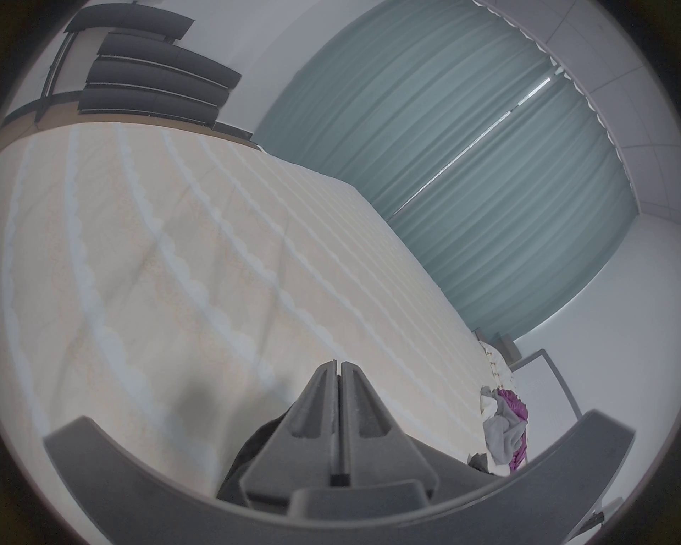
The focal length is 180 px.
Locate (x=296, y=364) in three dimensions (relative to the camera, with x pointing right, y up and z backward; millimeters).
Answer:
(-40, -86, -158)

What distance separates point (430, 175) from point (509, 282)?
1124mm

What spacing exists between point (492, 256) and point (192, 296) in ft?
5.73

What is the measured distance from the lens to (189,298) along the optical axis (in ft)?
0.40

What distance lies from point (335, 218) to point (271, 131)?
1.85 m

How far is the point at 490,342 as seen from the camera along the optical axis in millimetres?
1434

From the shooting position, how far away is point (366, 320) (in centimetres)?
28.7

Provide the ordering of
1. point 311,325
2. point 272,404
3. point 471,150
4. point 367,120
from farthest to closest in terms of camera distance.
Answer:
point 367,120, point 471,150, point 311,325, point 272,404

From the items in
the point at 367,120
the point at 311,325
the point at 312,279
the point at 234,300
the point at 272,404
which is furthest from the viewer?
the point at 367,120

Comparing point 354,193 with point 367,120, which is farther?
point 367,120

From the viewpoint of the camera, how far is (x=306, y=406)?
2.36 inches

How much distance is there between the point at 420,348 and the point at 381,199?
50.53 inches

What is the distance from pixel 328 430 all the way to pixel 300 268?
0.22m

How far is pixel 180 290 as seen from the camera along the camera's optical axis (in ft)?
0.40

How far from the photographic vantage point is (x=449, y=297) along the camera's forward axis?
144.0 centimetres

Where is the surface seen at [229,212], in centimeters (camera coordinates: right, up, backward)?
(-14.5, 7.9, -21.5)

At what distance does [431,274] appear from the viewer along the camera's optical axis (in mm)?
1431

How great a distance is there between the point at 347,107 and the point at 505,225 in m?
1.62

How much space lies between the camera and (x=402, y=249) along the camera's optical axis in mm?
988

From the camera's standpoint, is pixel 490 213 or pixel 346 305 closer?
pixel 346 305

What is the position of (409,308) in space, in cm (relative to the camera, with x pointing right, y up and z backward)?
(18.7, -9.6, -46.8)

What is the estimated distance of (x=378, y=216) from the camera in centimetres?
110.0
